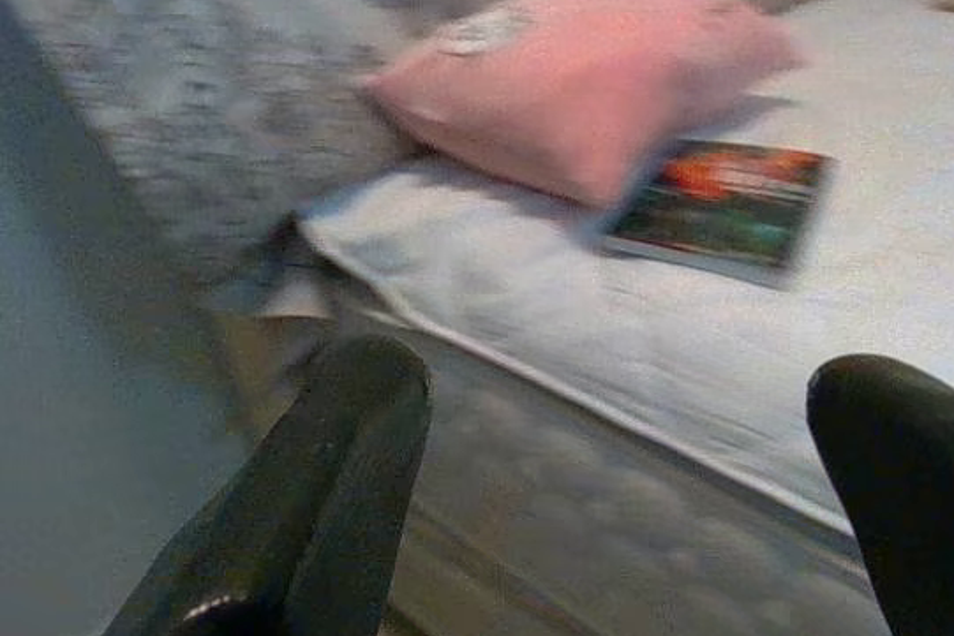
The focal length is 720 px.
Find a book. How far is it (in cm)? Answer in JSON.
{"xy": [727, 208], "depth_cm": 57.4}
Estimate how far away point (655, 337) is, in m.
0.50
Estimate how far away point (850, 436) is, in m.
0.09
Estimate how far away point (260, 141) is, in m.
0.58
